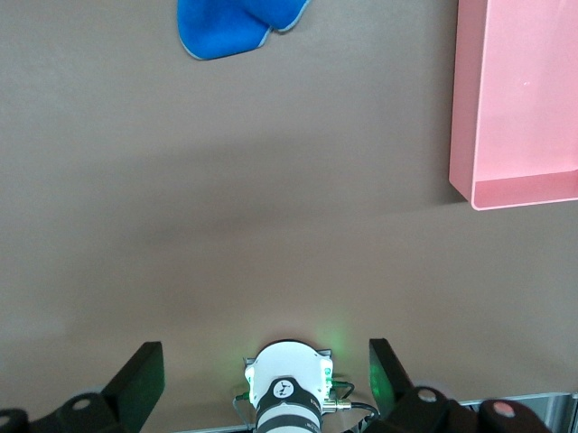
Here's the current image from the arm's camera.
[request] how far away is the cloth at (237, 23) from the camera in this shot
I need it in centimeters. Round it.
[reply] Approximately 49 centimeters
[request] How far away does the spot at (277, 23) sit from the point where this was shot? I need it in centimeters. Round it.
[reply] Approximately 49 centimeters
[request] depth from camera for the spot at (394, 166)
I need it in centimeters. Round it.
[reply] Approximately 59 centimeters
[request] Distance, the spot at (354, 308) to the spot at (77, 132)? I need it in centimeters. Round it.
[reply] Approximately 59 centimeters
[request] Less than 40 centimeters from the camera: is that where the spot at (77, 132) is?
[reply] No
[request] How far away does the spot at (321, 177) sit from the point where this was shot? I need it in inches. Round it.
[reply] Approximately 23 inches
